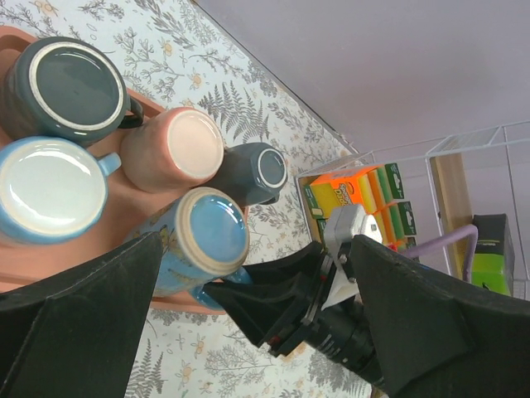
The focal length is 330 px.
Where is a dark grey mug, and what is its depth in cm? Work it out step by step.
Pixel: (75, 87)
Edges: (67, 138), (77, 39)
Span in the image = sqrt((77 - 67)^2 + (138 - 39)^2) = 100 px
True span: about 8.3 cm
Depth = focal length * true span / span in the image = 330 * 8.3 / 100 = 27.4 cm
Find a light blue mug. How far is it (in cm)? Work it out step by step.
Pixel: (50, 191)
Edges: (60, 138), (60, 243)
Span in the image = 243 - 138 = 105 px
True span: about 7.9 cm
Depth = focal length * true span / span in the image = 330 * 7.9 / 105 = 24.8 cm
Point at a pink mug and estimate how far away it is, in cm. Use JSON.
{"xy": [178, 149], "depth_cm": 32.3}
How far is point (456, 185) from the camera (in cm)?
55.4
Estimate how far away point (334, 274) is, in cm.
25.6
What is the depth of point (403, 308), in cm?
9.6
